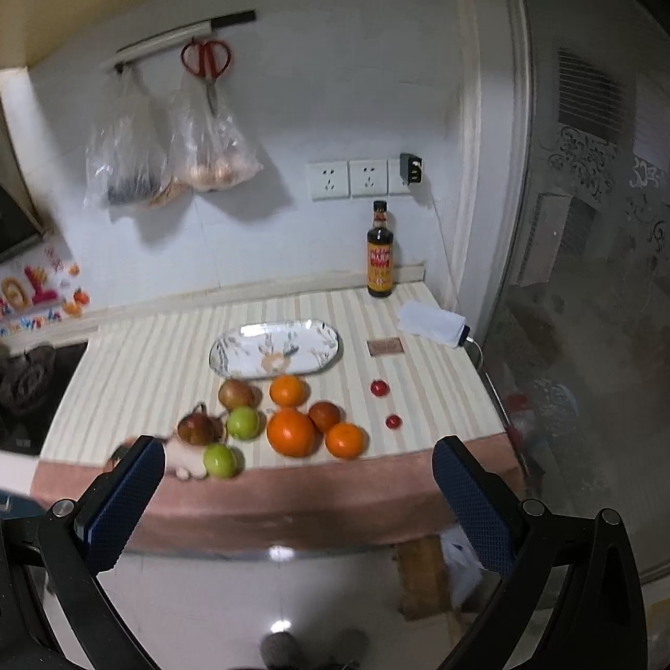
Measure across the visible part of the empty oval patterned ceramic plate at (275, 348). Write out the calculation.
Actual size ≈ 28.4 cm
Edge pixels: (208, 356), (341, 344)
Apparent size = √((341 − 208)² + (356 − 344)²) = 134 px
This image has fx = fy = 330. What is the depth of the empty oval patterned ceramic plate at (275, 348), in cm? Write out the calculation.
Depth = focal length × actual size / apparent size = 330 × 28.4 / 134 = 69.9 cm
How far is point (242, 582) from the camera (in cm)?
94.7
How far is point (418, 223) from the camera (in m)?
0.729
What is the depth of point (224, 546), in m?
0.532
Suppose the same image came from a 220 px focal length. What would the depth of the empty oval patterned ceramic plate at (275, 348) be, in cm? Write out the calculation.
Depth = focal length × actual size / apparent size = 220 × 28.4 / 134 = 46.6 cm
